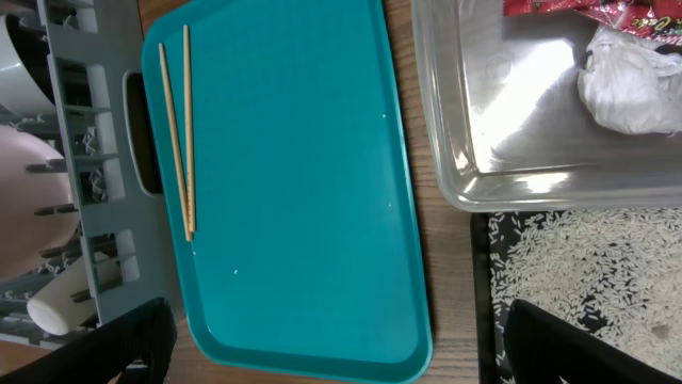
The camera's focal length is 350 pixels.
Depth of the white tissue from the viewer?
(A) 13.0 inches
(B) 8.1 inches
(C) 5.0 inches
(B)
Please state the horizontal and vertical adjustment that aligns the gripper's axis with the white tissue.
(A) right by 6.9 inches and up by 1.9 inches
(B) right by 6.9 inches and down by 1.9 inches
(C) left by 6.9 inches and down by 1.9 inches
(D) left by 6.9 inches and up by 1.9 inches
(A)
